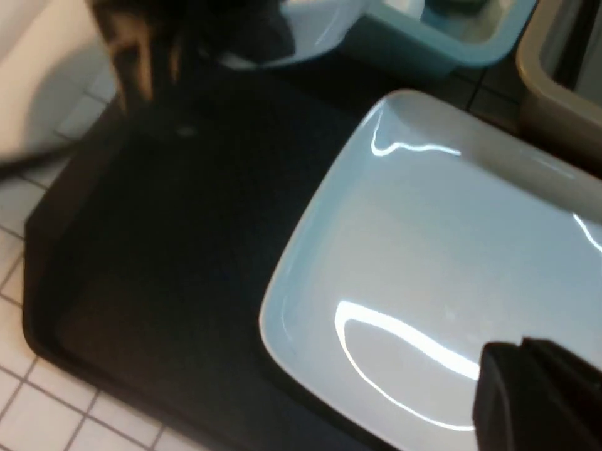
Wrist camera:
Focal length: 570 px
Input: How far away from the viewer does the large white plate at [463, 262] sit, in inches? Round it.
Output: 16 in.
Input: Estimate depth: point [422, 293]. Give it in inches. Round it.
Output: 16 in.
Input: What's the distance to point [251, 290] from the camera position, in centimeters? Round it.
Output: 40 cm.
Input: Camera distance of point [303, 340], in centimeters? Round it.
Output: 39 cm.
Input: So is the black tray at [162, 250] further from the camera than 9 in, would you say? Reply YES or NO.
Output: YES.
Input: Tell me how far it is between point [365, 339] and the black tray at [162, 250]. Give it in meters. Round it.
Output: 0.16 m.
